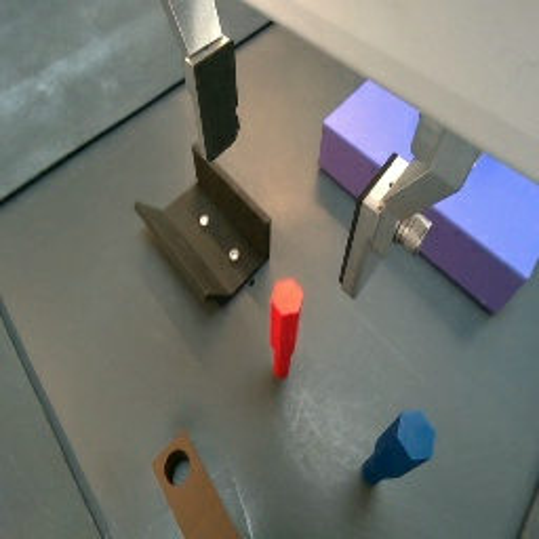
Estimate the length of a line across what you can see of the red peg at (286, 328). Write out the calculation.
Physical size ≈ 2.0 cm
Edge pixels: (270, 328), (297, 328)
Size in the image = 297 - 270 = 27 px
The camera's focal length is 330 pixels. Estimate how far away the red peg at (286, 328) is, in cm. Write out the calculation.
Distance = focal length × physical size / size in the image = 330 × 2.0 / 27 = 24.4 cm
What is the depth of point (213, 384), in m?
0.303
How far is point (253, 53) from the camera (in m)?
0.533
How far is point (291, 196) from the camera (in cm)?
40.0
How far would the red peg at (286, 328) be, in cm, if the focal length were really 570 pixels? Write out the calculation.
Distance = focal length × physical size / size in the image = 570 × 2.0 / 27 = 42.2 cm
